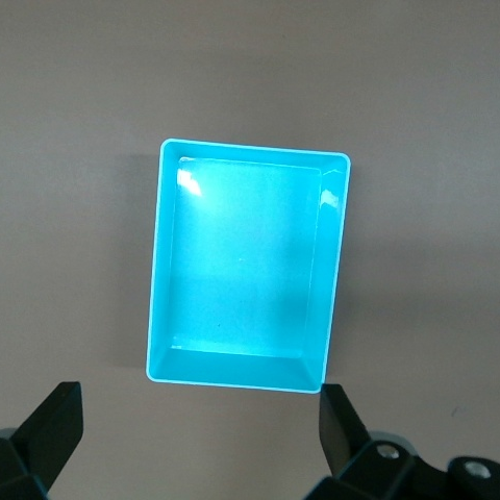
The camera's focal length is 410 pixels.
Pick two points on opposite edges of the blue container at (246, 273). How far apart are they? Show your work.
Actual span ≈ 24.6 cm
Edges: (153, 259), (336, 275)
Apparent span = √((336 - 153)² + (275 - 259)²) = 184 px
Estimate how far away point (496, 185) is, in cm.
61.9
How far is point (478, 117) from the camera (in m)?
0.61
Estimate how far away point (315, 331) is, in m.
0.59
